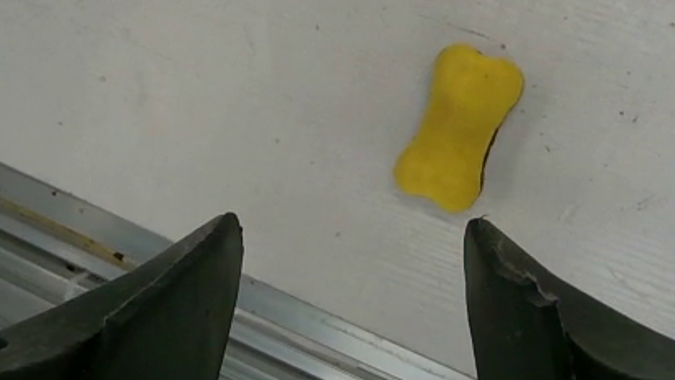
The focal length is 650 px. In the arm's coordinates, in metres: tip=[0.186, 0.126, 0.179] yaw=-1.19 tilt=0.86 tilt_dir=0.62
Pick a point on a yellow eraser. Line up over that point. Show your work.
Yellow eraser: at (457, 129)
Going straight down, the gripper lands at: (449, 176)
Offset right in the image ≈ 0.004 m
Offset up in the image ≈ 0.021 m
Image right, in the arm's axes = (cos(yaw), sin(yaw)) = (cos(-1.19), sin(-1.19)) = (0.372, -0.928)
Image up, in the arm's axes = (-sin(yaw), cos(yaw)) = (0.928, 0.372)
Move = offset right × image right + offset up × image up = 0.004 × (0.372, -0.928) + 0.021 × (0.928, 0.372) = (0.021, 0.004) m
Goal = tip + move = (0.186, 0.126) + (0.021, 0.004) = (0.207, 0.130) m
Distance to move = √(0.021² + 0.004²) = 0.021 m
Already lined up (within 0.02 m)? 0.021 ≥ 0.02, so no
